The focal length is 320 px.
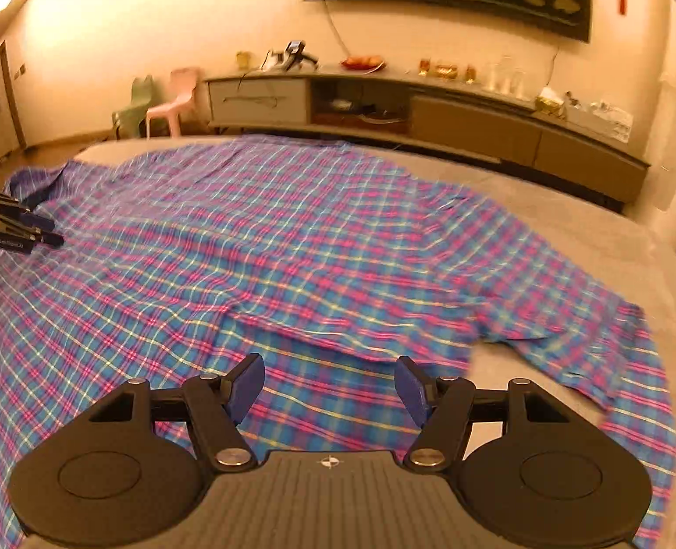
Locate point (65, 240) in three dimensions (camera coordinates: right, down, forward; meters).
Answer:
(-0.378, -0.051, 0.345)

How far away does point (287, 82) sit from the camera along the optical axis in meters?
1.492

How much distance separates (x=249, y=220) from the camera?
14.05 inches

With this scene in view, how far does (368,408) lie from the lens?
20.4cm

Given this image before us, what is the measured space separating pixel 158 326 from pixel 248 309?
0.078m

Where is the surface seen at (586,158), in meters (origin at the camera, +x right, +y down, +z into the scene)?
(1.125, -0.531, 1.123)

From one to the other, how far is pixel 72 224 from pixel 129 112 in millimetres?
2499

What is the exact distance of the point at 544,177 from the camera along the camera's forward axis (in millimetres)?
1299

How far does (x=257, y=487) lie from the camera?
0.051 m

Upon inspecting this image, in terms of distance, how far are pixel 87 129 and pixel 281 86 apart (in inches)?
107.78

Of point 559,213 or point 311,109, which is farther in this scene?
point 311,109

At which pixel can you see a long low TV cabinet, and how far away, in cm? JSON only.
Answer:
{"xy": [421, 109], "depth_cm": 132.3}

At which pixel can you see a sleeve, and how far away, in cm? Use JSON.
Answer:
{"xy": [596, 350], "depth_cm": 22.2}

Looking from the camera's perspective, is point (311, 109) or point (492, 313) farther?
point (311, 109)

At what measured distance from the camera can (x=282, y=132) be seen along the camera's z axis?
1758 millimetres

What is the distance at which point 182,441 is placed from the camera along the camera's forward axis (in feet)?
0.508

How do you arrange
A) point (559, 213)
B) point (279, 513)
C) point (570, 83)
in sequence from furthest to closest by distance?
point (570, 83) → point (559, 213) → point (279, 513)

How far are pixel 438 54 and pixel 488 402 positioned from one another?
1.861m

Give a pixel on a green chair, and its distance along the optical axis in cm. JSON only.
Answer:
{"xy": [134, 105], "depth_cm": 215.1}

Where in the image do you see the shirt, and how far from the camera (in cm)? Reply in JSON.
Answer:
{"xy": [246, 254], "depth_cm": 29.6}

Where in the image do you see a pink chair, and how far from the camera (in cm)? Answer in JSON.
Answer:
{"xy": [176, 100], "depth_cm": 206.2}

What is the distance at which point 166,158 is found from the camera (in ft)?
1.670
